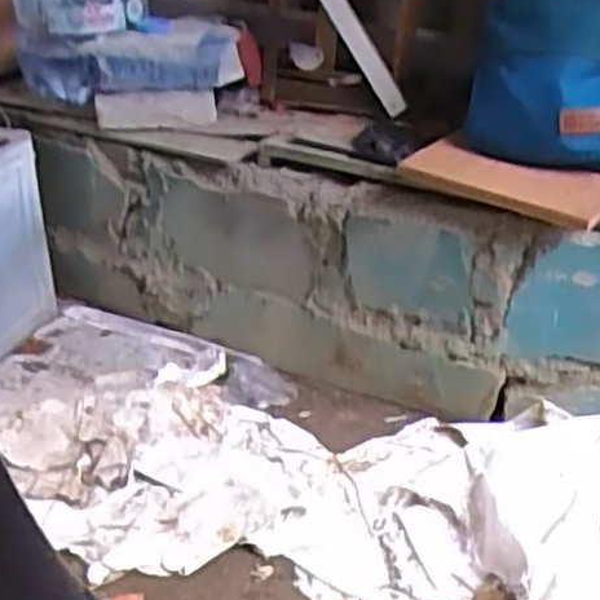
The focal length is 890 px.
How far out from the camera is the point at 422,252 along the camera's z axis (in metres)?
1.355

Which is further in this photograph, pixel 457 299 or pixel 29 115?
pixel 29 115

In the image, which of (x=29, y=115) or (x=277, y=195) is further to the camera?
(x=29, y=115)

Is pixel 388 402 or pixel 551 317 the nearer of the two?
pixel 551 317

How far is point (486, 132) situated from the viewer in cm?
141.9

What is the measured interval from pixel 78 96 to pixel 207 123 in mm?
266

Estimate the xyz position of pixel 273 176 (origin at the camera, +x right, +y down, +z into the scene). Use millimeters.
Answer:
(-41, -197, 1436)

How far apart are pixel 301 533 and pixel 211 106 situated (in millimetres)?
769

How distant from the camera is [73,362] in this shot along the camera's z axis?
158.1cm

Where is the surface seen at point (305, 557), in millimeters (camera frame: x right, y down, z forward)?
(8, 339, 1180)

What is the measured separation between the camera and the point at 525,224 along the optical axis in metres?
1.250

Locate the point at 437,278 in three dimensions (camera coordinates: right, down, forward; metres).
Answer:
(0.211, -0.033, 1.360)

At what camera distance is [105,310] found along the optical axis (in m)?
1.706

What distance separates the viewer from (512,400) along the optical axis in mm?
1378

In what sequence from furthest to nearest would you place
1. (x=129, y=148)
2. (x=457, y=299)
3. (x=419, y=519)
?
(x=129, y=148) → (x=457, y=299) → (x=419, y=519)

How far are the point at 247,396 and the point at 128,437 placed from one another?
0.224m

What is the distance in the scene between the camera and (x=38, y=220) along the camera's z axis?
5.548ft

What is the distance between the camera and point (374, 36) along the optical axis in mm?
1685

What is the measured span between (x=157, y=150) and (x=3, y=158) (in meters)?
0.258

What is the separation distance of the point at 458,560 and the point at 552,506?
0.153 metres

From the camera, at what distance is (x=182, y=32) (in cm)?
152.6

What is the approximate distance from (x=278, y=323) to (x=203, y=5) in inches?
27.75

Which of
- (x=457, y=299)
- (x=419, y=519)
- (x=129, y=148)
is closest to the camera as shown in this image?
(x=419, y=519)
